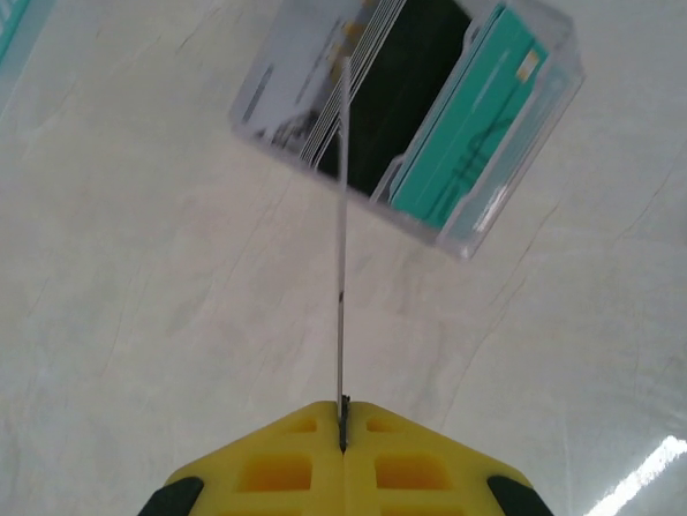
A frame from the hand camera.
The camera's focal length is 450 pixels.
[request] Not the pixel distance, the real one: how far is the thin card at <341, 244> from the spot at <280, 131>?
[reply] 77 mm
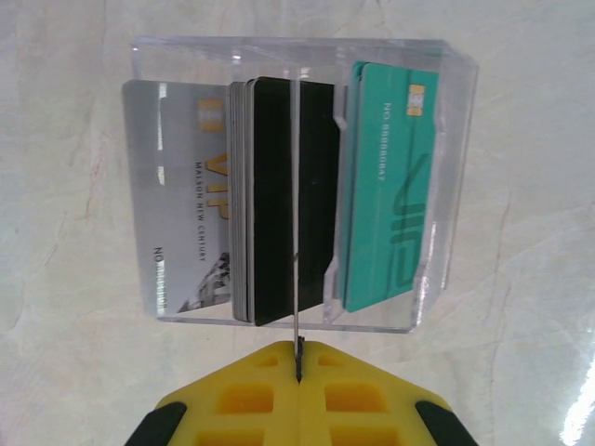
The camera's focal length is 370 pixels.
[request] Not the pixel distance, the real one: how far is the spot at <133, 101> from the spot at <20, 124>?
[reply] 145 mm
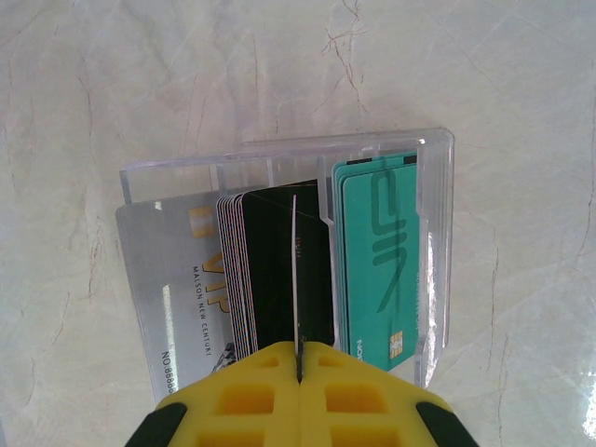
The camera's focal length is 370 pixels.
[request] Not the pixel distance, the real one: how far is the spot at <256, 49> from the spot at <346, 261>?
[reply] 104 mm
